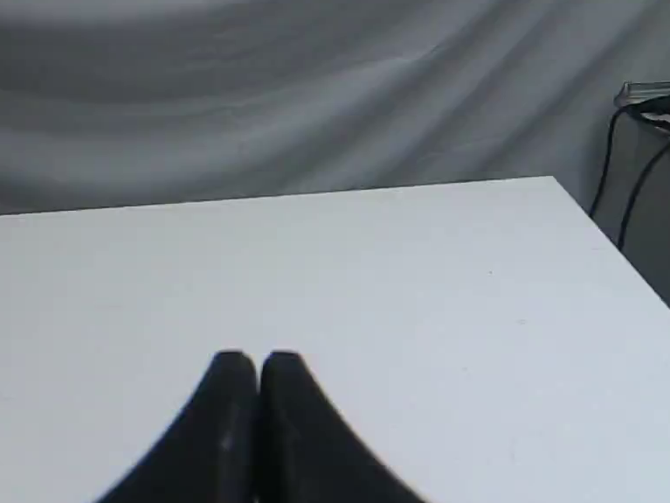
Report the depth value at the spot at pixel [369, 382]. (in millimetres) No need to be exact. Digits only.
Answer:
473
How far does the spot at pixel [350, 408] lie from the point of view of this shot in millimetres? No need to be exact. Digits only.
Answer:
453
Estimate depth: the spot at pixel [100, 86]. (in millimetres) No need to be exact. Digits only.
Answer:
1161
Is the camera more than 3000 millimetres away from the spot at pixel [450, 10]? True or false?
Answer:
False
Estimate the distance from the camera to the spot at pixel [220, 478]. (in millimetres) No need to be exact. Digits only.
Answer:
80
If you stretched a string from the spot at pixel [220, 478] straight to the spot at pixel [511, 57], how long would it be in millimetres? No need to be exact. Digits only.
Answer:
1254
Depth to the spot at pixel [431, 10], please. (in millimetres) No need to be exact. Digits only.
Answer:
1182
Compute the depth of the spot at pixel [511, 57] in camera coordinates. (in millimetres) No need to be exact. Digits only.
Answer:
1258
